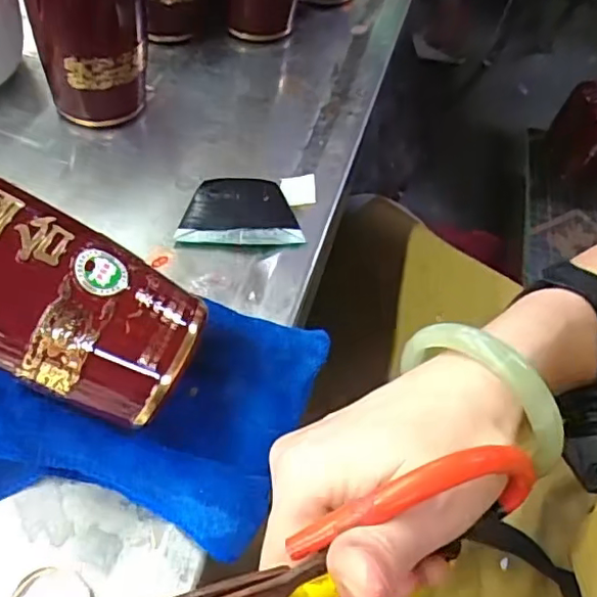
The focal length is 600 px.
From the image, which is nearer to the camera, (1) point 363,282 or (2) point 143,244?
(2) point 143,244

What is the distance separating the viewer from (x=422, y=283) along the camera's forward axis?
0.624 metres

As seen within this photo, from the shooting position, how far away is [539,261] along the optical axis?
1355 millimetres

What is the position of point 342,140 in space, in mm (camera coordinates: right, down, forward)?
(36, -132, 506)

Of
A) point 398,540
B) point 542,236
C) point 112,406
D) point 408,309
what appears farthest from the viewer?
point 542,236

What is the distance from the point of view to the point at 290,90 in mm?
534

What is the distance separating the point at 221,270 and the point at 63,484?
0.172 metres

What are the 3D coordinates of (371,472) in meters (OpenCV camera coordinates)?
(0.025, 0.060, 0.210)

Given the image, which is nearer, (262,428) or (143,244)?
(262,428)

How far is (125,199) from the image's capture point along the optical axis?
439 mm

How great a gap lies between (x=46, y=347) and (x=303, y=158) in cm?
29.0

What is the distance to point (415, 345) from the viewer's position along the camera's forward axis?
27.7 cm

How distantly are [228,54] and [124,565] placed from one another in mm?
448

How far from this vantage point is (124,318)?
268mm

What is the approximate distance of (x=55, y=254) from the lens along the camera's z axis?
10.25 inches

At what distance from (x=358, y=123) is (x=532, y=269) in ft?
3.031

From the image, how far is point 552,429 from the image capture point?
0.795 ft

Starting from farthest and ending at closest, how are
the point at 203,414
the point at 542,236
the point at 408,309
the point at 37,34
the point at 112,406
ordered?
1. the point at 542,236
2. the point at 408,309
3. the point at 37,34
4. the point at 203,414
5. the point at 112,406

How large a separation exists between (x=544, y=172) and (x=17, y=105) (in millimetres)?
1281

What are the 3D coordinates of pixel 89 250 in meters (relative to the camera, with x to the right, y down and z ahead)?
(-0.097, -0.022, 0.272)

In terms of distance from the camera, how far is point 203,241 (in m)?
0.423

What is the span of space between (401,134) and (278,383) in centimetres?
125.6
